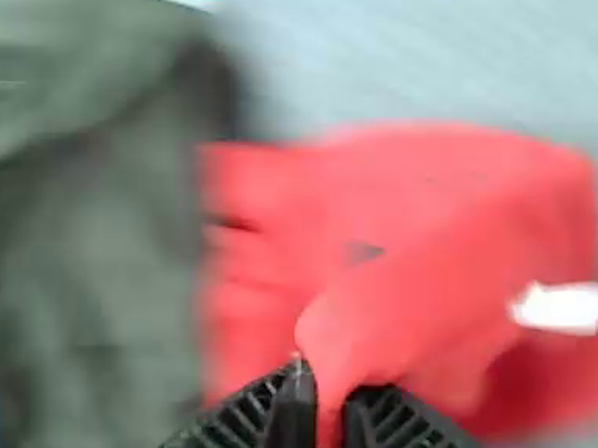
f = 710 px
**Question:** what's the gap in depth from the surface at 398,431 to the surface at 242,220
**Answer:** 21.1 centimetres

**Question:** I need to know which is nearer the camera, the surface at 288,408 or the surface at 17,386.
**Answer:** the surface at 288,408

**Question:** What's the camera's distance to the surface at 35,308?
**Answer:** 35.3 centimetres

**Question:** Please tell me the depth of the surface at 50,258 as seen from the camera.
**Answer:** 35.7 centimetres

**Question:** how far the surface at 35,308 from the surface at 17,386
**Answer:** 3.7 centimetres

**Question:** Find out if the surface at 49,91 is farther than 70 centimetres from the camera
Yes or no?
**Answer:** no

